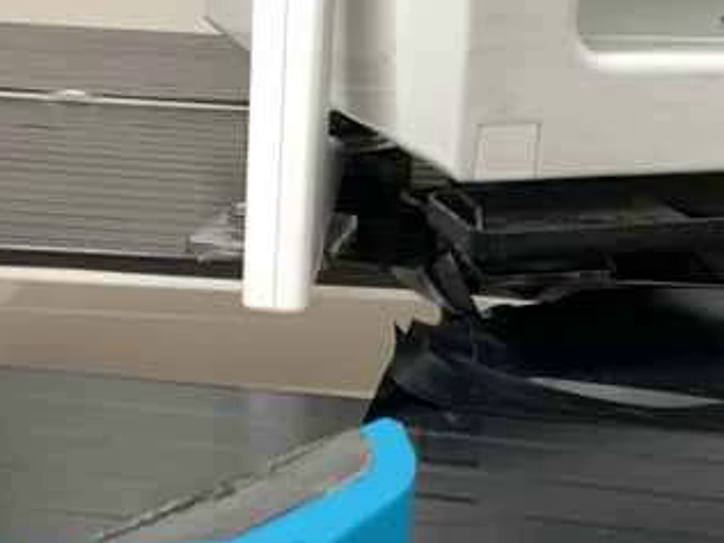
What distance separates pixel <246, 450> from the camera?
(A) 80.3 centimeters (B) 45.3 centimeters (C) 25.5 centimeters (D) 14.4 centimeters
C
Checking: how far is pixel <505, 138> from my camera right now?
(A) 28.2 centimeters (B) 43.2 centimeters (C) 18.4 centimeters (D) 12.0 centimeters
A
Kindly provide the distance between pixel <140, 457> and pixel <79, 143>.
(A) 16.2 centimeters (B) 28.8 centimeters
B
